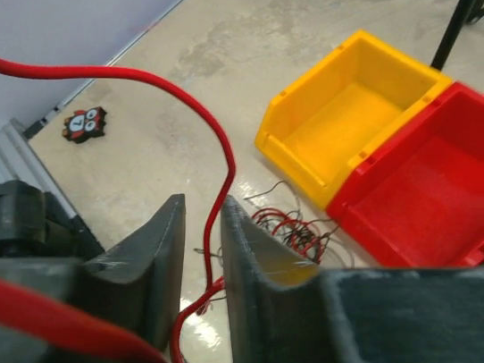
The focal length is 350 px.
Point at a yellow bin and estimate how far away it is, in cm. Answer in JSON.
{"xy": [326, 122], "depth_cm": 45.3}
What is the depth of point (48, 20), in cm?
58.0
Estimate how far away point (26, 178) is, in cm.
56.1
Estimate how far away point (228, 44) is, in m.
0.573
